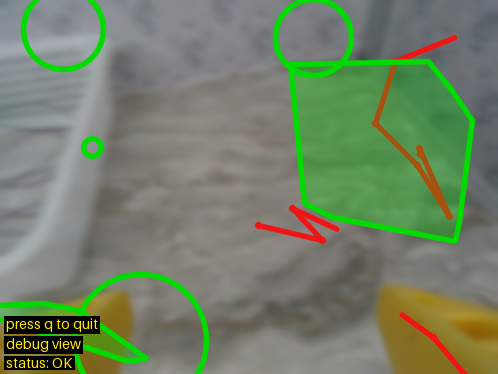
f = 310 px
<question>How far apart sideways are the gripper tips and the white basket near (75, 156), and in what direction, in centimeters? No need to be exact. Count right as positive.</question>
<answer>-14</answer>
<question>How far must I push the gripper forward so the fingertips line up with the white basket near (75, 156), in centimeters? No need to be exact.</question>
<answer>17</answer>
